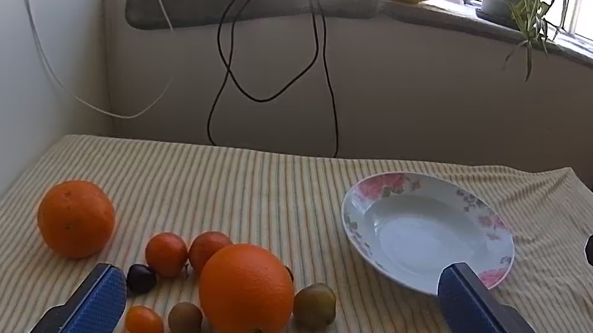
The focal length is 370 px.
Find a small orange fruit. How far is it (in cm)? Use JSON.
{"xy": [166, 254], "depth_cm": 27.7}
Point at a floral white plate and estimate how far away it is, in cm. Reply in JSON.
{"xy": [412, 224], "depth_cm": 36.2}
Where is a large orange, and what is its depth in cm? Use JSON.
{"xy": [244, 284], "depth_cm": 21.9}
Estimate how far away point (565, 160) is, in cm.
69.5
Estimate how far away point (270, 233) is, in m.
0.35
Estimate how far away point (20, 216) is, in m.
0.32
